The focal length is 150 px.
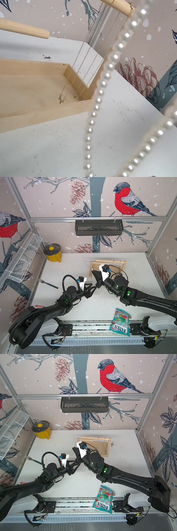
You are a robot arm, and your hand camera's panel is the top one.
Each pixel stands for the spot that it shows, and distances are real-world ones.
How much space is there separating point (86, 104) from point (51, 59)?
22.3cm

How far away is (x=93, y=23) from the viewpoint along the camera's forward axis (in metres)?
0.837

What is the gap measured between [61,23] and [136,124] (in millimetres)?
517

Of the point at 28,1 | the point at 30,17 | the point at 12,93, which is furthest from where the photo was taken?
the point at 30,17

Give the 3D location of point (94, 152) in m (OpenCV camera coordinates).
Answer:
(0.015, 0.128, 0.319)

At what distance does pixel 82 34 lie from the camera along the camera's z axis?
0.825 m

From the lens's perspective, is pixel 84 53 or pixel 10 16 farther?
pixel 84 53

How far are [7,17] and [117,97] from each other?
449mm

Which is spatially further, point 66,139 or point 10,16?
point 10,16

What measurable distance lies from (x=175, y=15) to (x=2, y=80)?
632 millimetres

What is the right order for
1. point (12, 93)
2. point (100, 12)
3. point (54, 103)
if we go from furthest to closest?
1. point (100, 12)
2. point (54, 103)
3. point (12, 93)

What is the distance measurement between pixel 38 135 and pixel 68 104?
8.3 cm

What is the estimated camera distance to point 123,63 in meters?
0.781

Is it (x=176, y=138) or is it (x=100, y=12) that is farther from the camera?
(x=100, y=12)

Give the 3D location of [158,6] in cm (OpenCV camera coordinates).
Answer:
(29.5, -31.9, 62.6)

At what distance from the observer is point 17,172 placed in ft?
0.758

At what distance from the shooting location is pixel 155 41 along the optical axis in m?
0.655

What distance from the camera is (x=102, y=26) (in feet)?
2.730

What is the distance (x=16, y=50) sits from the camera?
47.3 cm

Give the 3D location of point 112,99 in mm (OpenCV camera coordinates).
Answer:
(86, 36, 518)

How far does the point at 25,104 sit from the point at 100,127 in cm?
18.3

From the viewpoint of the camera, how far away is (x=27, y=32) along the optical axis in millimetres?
257

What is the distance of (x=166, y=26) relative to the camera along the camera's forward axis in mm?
615
